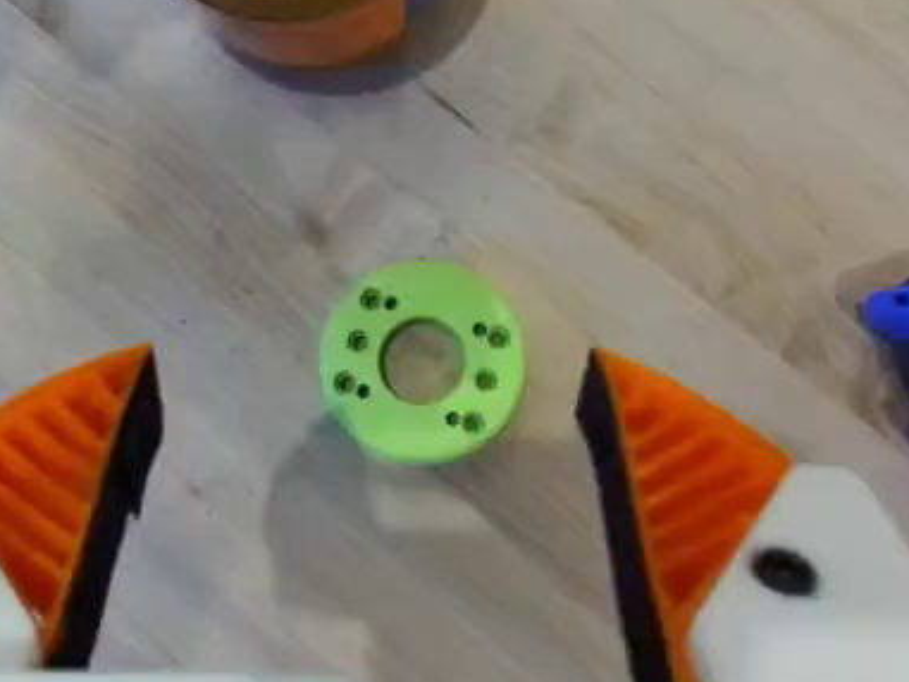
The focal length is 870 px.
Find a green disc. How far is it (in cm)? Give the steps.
Location: (421, 432)
Opposite edges: (320, 363), (523, 363)
Size in the image = 523 - 320 = 203 px
True size: about 8.7 cm
Depth = focal length * true size / size in the image = 870 * 8.7 / 203 = 37.3 cm
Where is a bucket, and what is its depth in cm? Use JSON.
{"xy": [316, 27], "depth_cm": 34.6}
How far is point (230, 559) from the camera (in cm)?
39.3
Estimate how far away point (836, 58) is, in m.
0.397
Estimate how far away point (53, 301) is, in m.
0.417
